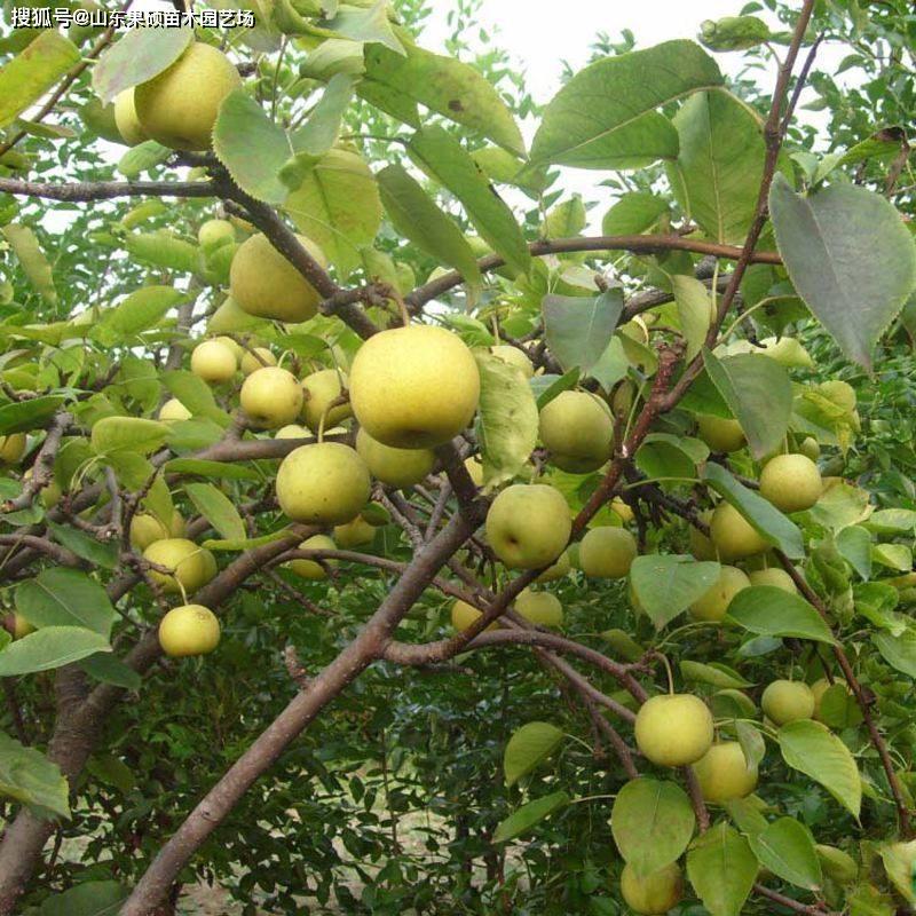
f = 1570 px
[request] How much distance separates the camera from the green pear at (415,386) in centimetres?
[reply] 80.8
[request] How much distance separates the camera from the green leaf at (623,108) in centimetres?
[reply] 92.5
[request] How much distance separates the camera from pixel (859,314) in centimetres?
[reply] 82.9
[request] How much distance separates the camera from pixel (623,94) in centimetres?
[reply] 91.9
